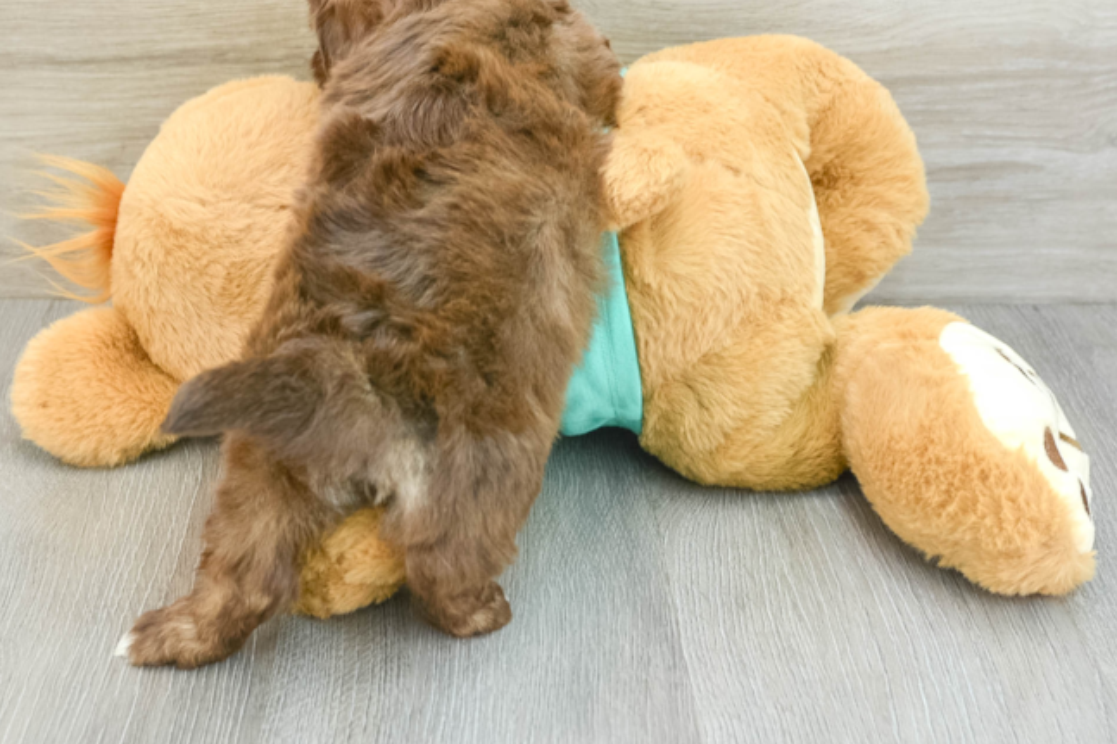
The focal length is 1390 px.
### how big is the stuffed teddy bear lengthwise
A) 984 mm B) 464 mm C) 676 mm
B

